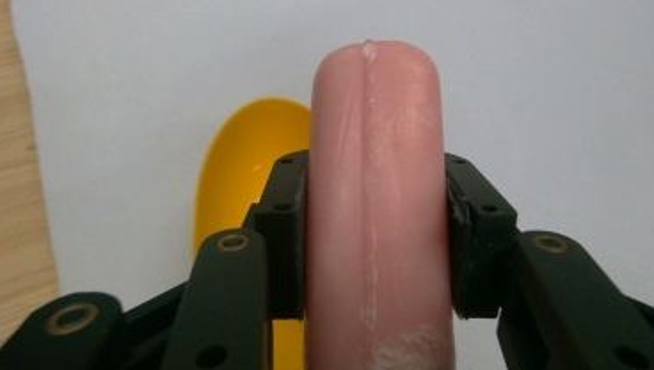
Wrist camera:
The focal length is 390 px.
sausage pixel: column 377, row 219
